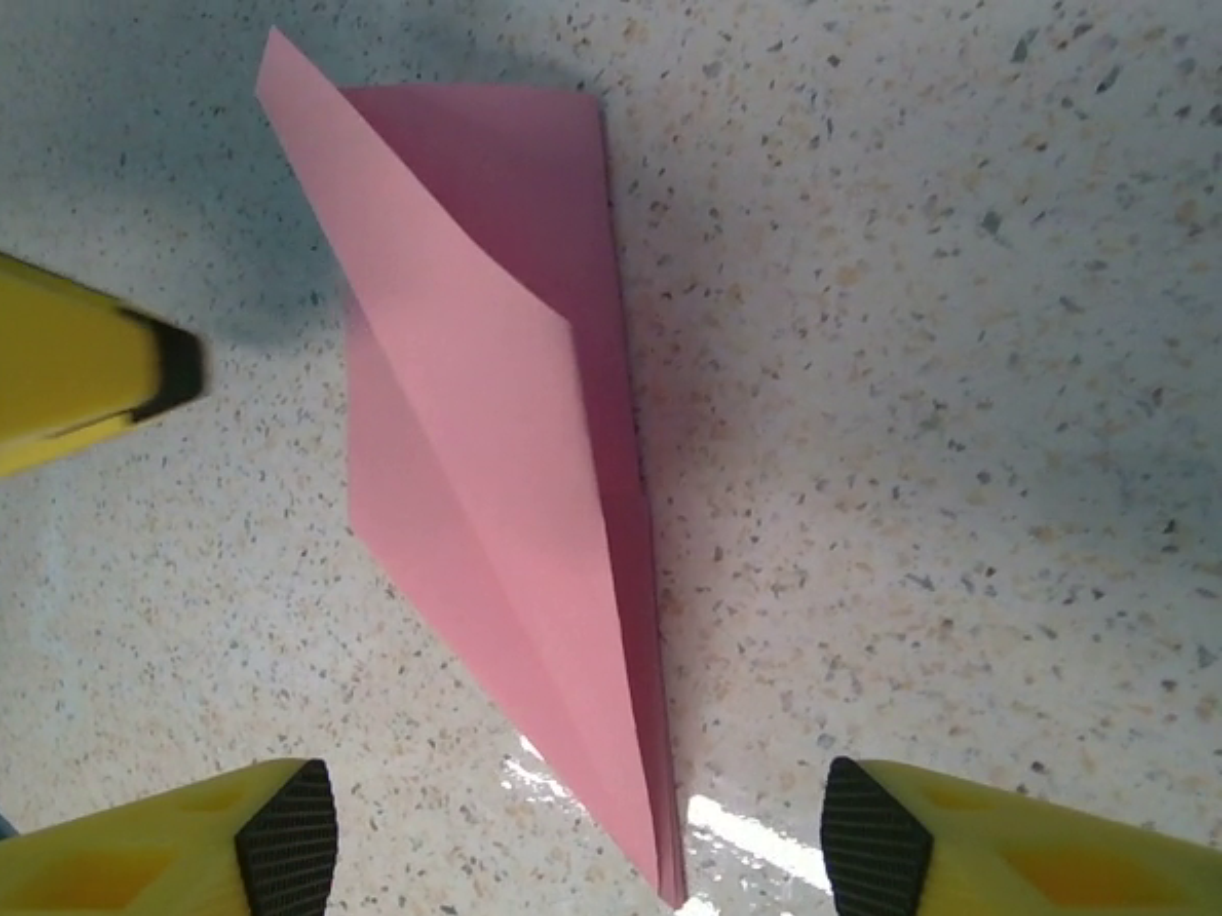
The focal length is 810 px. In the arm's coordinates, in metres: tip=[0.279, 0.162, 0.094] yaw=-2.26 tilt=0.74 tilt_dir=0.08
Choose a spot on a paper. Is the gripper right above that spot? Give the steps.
Paper: pixel (434, 261)
Where the gripper would land: (807, 681)
Error right in the image ≈ -0.058 m
Error up in the image ≈ 0.086 m
Image right, in the arm's axes = (cos(yaw), sin(yaw)) = (cos(-2.26), sin(-2.26)) = (-0.636, -0.772)
Image up, in the arm's axes = (-sin(yaw), cos(yaw)) = (0.772, -0.636)
Move = error right × image right + error up × image up = -0.058 × (-0.636, -0.772) + 0.086 × (0.772, -0.636) = (0.103, -0.010) m
Target = tip + move = (0.279, 0.162) + (0.103, -0.010) = (0.382, 0.152) m
Length of the move = √(0.103² + (-0.010)²) = 0.103 m
Lined up (within 0.02 m)? 0.103 ≥ 0.02, so no
